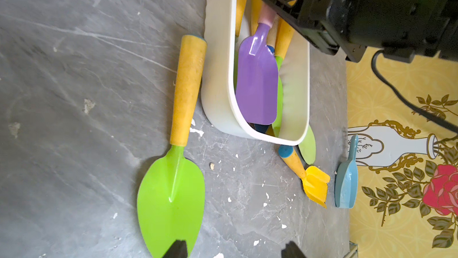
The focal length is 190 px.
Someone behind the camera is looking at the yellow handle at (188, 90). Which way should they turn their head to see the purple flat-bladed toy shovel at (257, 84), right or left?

right

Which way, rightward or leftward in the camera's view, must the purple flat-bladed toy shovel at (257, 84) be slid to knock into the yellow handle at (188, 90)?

leftward

